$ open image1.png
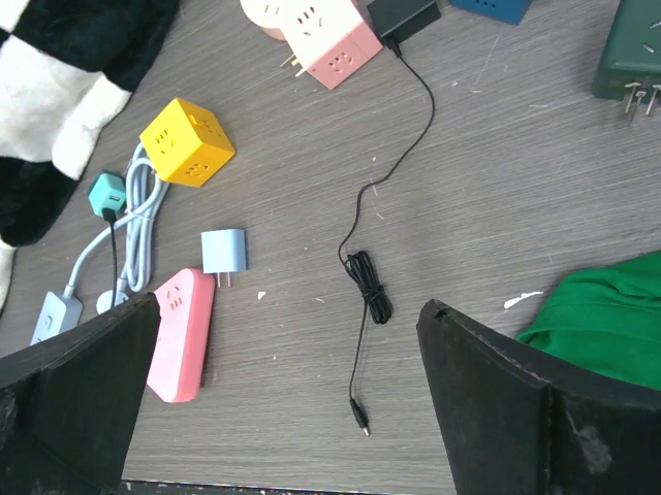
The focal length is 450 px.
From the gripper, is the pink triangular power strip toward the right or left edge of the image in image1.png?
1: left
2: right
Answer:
1
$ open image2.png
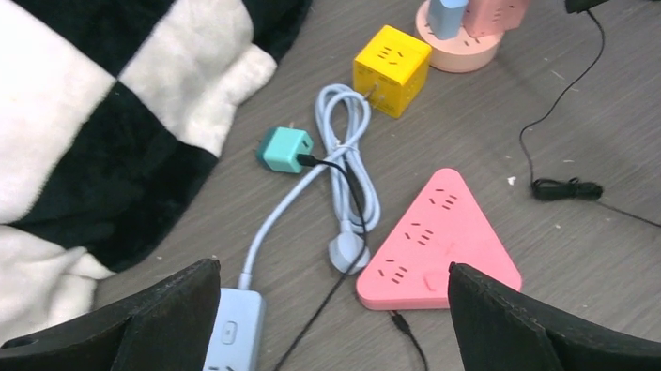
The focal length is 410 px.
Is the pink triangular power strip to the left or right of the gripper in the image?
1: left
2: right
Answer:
2
